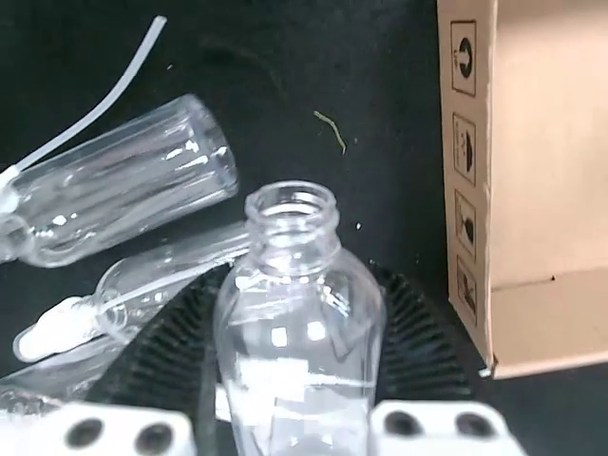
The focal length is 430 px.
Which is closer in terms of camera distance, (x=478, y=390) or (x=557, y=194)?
(x=478, y=390)

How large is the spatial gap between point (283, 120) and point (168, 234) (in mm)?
77

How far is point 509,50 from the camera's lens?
0.18m

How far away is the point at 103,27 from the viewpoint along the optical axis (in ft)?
0.56

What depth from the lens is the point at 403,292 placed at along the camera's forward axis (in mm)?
117

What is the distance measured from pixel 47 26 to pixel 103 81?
28 mm

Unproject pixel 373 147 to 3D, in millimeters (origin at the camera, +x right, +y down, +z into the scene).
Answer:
(33, -34, 191)

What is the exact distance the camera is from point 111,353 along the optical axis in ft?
0.73

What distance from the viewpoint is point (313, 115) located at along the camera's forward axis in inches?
7.29

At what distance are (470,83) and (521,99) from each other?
6.4 cm

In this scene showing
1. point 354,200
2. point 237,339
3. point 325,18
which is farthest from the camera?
point 354,200

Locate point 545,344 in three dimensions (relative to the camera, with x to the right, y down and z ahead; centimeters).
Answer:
(10.7, 5.2, 18.7)

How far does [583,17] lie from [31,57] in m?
0.23

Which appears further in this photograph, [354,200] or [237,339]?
[354,200]

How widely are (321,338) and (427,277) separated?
12.5 cm

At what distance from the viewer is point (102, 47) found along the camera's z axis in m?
0.17

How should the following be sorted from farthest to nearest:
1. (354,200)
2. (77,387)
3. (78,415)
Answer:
(77,387)
(354,200)
(78,415)

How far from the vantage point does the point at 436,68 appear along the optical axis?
179 millimetres

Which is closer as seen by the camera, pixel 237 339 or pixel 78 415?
pixel 78 415

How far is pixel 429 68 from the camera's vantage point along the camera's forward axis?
0.18m

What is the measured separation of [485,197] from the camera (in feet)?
0.49

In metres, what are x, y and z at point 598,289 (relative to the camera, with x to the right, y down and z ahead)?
(0.148, 0.032, 0.213)

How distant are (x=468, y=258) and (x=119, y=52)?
6.52 inches
